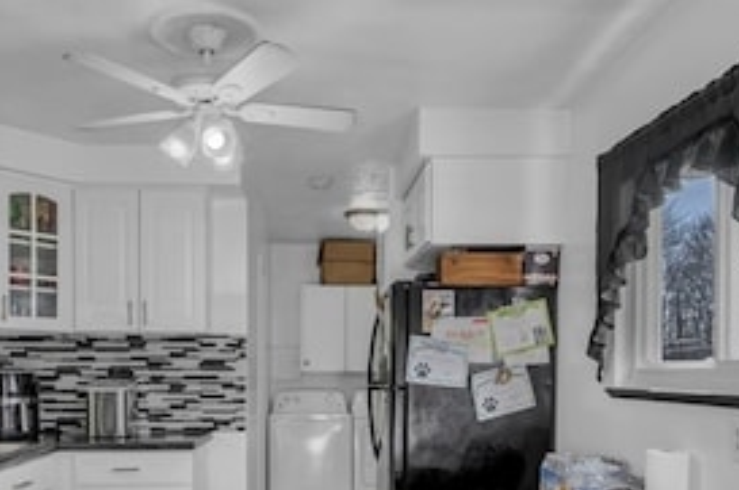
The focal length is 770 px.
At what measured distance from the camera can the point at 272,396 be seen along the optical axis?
566 centimetres

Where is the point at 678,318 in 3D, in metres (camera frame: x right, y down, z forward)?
(0.98, 0.25, 2.52)

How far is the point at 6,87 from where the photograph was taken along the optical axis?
318 cm

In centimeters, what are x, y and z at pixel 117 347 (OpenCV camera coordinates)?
(-139, 57, 409)

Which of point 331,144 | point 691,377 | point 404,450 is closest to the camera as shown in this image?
point 691,377

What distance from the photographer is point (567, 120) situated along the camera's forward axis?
334 cm

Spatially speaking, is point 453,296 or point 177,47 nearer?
point 177,47

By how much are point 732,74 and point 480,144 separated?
135 centimetres

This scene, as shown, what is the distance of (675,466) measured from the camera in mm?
2032

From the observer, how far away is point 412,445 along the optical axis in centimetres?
314

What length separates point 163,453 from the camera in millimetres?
3421

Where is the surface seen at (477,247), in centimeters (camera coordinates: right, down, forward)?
(44, 3, 329)

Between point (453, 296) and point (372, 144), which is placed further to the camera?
point (372, 144)

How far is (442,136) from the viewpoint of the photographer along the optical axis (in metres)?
3.32

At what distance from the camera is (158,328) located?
385 cm

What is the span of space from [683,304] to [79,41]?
218 cm

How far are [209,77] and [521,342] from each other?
1.61 metres

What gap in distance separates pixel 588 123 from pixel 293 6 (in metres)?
1.27

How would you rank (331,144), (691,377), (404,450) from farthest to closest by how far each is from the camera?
(331,144) > (404,450) > (691,377)

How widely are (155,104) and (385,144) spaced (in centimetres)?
110

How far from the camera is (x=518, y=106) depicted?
3327 mm

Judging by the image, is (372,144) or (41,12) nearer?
(41,12)

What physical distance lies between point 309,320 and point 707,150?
13.3 ft
